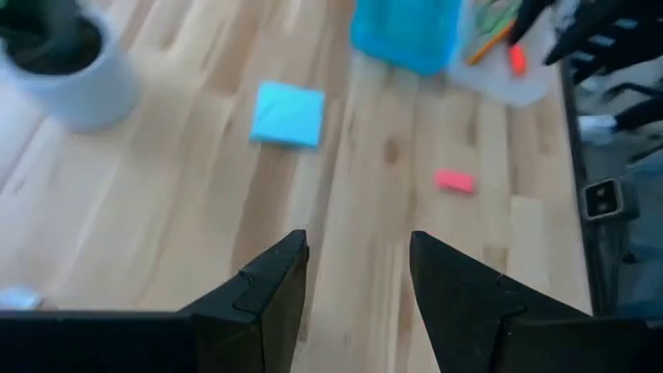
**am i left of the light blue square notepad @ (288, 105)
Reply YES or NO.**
NO.

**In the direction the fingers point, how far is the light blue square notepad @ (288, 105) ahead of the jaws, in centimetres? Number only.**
31.7

